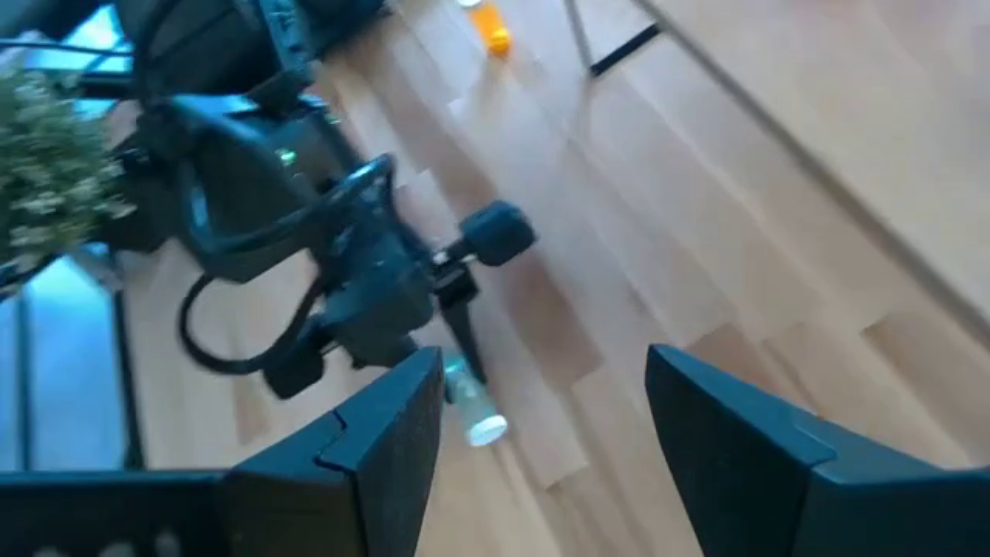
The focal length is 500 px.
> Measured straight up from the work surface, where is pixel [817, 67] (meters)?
Measured up from the work surface, pixel [817, 67] is at 0.147 m.
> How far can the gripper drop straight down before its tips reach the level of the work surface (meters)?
The fingertips are 0.237 m off the work surface.
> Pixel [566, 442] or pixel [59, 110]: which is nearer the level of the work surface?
The one that's lower is pixel [566, 442].
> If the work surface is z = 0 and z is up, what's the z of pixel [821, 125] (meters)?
Pixel [821, 125] is 0.147 m above the work surface.
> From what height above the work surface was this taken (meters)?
The camera is 0.343 m above the work surface.
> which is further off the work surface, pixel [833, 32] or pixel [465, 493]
The one that's higher is pixel [833, 32].
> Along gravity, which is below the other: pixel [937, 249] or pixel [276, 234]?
The one that's lower is pixel [937, 249].
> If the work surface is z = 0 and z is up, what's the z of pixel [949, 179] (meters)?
Relative to the work surface, the height of pixel [949, 179] is 0.147 m.
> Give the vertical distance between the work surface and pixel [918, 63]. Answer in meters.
Measured up from the work surface, pixel [918, 63] is at 0.148 m.
